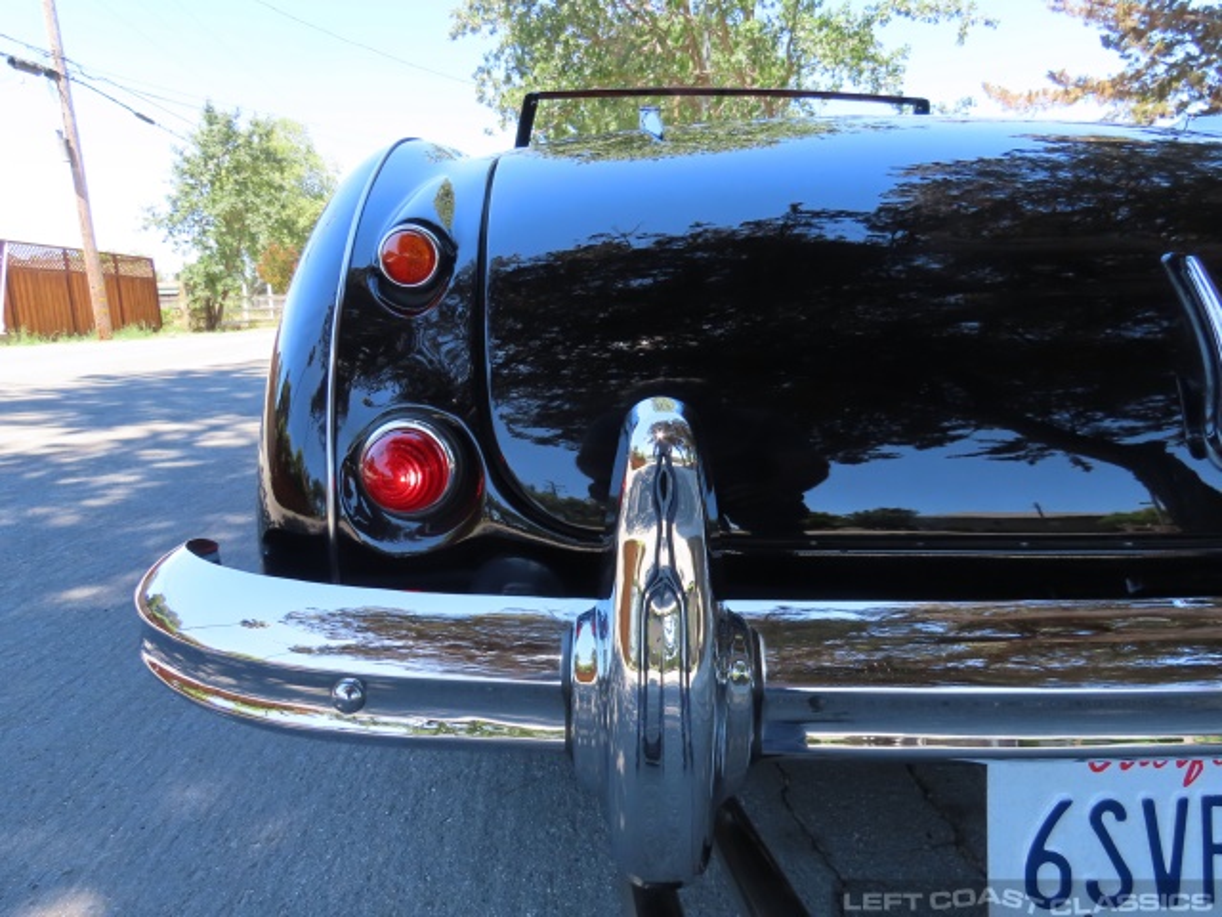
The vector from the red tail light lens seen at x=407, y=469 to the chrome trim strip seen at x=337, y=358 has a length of 12.0 centimetres.
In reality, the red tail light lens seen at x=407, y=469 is 7.3 centimetres wide.
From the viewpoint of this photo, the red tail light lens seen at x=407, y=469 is 86.9 centimetres away.
